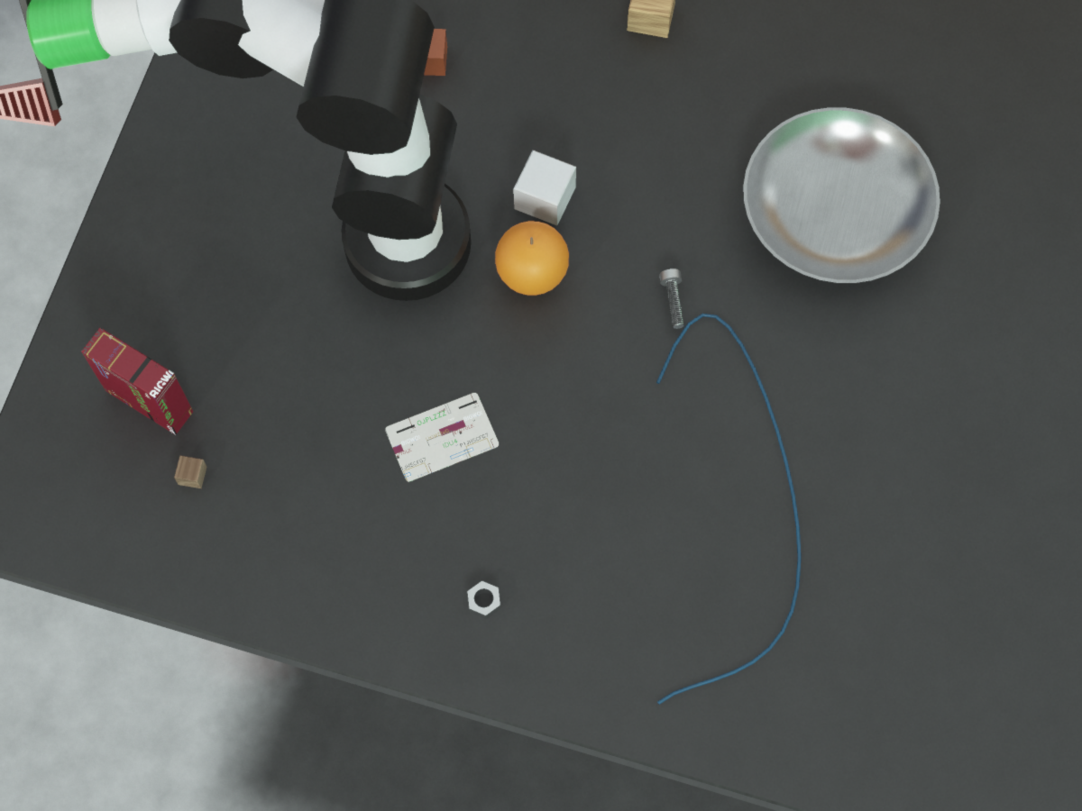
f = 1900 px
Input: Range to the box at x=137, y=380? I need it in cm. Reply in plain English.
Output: Close to 156cm.
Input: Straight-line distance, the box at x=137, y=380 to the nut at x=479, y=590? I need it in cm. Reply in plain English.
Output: Approximately 33cm.
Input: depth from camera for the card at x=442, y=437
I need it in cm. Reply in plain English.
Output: Roughly 164cm from the viewpoint.
